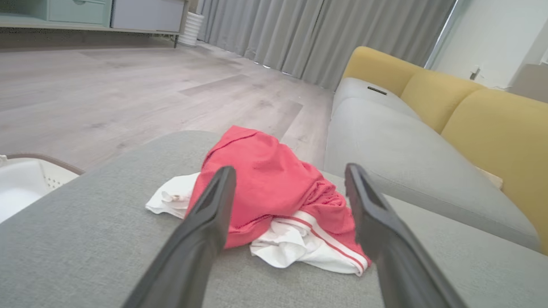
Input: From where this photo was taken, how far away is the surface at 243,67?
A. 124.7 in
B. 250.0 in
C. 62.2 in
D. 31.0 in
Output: A
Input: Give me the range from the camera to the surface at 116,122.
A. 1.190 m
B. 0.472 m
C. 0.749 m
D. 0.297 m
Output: A
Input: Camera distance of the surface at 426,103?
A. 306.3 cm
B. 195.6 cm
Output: B
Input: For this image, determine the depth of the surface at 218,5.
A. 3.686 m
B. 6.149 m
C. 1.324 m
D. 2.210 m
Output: A
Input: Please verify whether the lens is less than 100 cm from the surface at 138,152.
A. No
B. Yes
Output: B
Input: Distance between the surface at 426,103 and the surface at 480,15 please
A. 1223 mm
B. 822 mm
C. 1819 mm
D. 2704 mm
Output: A
